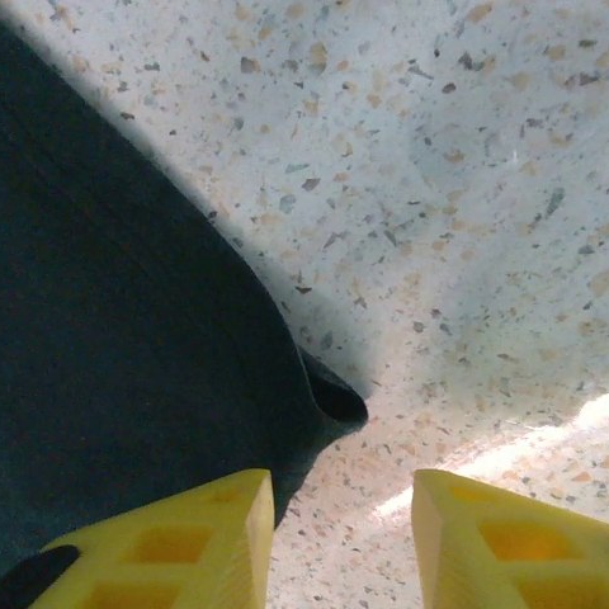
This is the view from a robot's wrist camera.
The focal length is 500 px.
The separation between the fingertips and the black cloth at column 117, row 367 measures 6.7 centimetres.
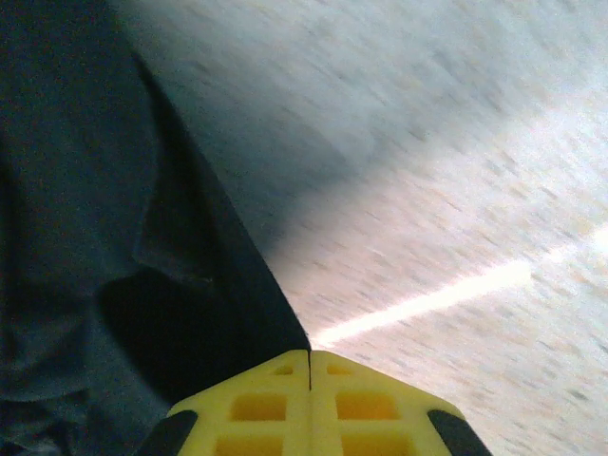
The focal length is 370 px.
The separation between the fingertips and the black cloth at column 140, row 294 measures 9.9 centimetres.
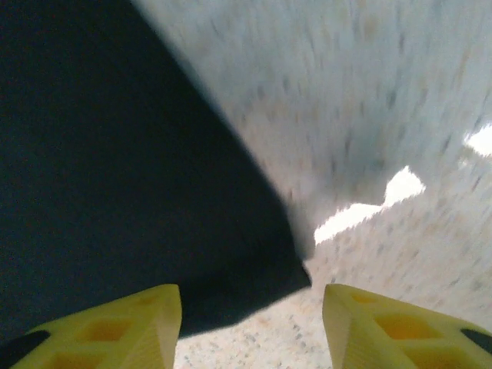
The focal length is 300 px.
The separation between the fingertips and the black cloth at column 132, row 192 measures 7.0 centimetres.
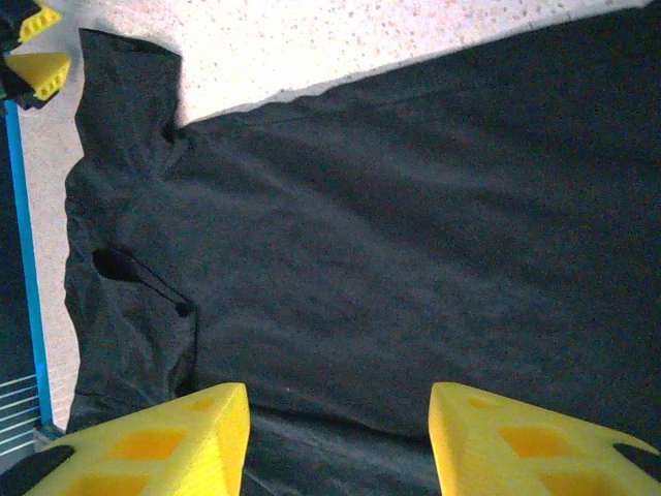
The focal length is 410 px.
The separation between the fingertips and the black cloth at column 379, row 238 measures 17.7 centimetres.
